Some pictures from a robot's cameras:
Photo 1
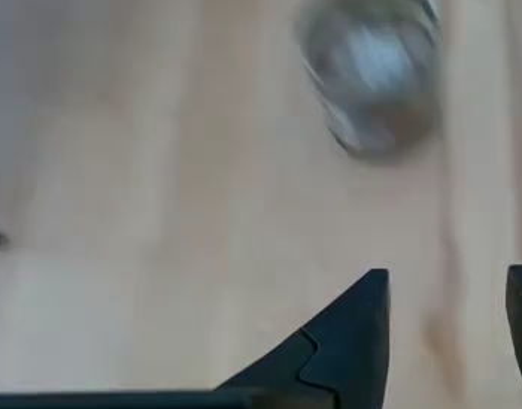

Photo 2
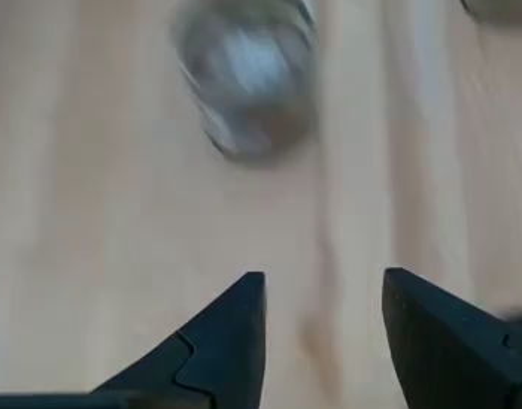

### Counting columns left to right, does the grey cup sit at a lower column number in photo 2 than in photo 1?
Yes

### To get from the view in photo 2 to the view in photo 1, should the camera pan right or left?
Left

